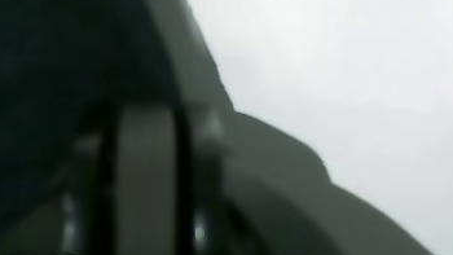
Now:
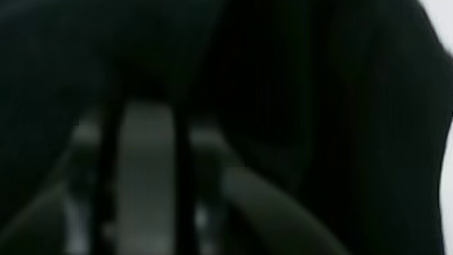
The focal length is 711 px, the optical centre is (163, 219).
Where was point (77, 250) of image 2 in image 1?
on the gripper
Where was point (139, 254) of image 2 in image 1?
moved
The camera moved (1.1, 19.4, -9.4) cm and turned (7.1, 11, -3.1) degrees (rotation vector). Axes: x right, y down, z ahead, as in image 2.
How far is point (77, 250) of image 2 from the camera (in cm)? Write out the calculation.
Same point in image 1: it moves with the camera, so can't triangulate
Depth ≈ 9.2 cm
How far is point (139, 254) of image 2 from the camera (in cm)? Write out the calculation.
Same point in image 1: it moved, so can't triangulate
Depth ≈ 9.6 cm
